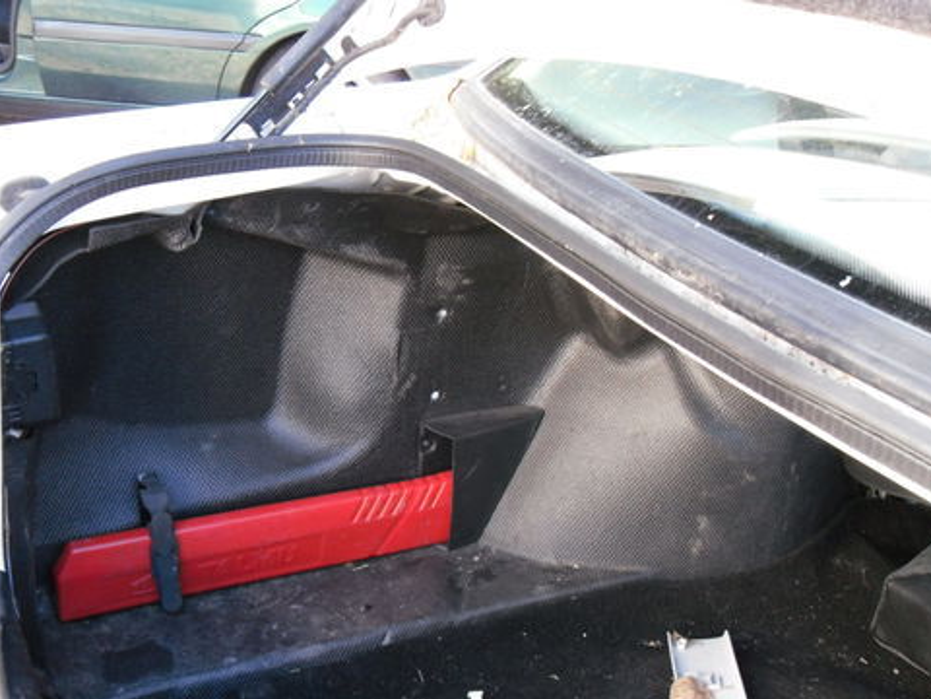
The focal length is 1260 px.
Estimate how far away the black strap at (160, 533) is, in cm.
126.0
